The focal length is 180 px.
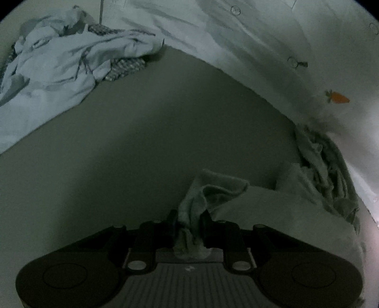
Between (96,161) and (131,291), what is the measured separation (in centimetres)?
16.2

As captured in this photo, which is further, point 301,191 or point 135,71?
point 135,71

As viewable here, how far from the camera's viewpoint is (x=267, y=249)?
68 mm

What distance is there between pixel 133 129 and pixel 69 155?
8.8cm

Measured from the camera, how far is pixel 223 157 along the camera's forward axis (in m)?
0.239

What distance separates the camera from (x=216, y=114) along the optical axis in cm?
29.0

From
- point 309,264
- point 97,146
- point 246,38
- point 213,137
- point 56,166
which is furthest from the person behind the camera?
point 246,38

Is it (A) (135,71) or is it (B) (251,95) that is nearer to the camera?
(A) (135,71)

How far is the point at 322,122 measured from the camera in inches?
13.96

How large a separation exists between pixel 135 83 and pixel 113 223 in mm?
235

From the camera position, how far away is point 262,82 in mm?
383

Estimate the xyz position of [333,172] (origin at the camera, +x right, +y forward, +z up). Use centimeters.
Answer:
(33.9, 31.6, -1.0)

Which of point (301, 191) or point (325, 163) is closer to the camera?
point (301, 191)

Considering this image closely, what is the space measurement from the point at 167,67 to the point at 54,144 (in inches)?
11.04

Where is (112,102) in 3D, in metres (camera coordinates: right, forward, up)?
(-0.116, 0.227, 0.097)

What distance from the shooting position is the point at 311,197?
0.213 meters

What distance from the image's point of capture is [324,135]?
0.349m

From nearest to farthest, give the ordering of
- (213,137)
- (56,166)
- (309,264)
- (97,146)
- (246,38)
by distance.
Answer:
1. (309,264)
2. (56,166)
3. (97,146)
4. (213,137)
5. (246,38)

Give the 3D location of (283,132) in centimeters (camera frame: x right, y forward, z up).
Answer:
(20.2, 34.4, 7.9)

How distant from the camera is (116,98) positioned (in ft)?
0.767

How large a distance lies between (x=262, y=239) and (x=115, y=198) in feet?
0.456

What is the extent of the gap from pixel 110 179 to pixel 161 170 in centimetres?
5.8

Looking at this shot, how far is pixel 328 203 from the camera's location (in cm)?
22.8
